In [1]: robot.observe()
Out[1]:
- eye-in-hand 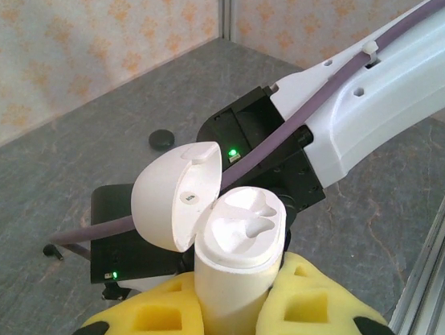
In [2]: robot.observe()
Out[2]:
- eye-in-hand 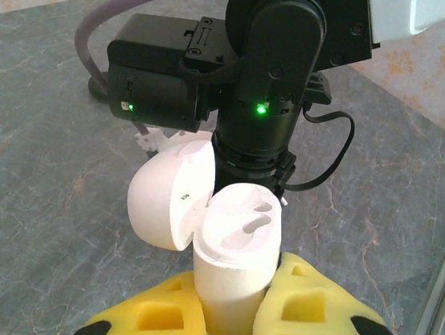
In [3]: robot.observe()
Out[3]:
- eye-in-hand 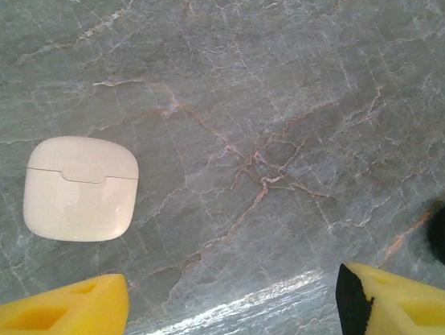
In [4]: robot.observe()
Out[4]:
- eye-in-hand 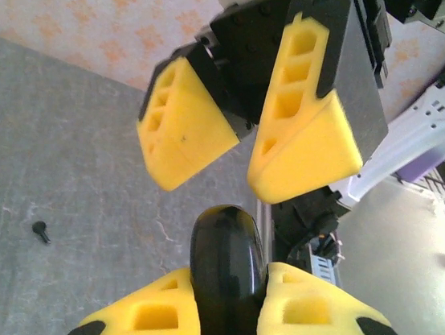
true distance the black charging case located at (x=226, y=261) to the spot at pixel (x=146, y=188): 18.4 inches.
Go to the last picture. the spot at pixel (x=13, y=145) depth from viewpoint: 19.2 inches.
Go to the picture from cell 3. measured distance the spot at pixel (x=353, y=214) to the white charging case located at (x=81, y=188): 6.3 inches.
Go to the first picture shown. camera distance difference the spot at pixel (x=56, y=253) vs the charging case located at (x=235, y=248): 14.8 inches.
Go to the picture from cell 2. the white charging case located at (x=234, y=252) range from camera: 2.7 inches.
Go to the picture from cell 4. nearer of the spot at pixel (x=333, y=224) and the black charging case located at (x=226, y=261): The black charging case located at (x=226, y=261).
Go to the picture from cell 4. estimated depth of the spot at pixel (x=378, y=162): 16.6 inches.
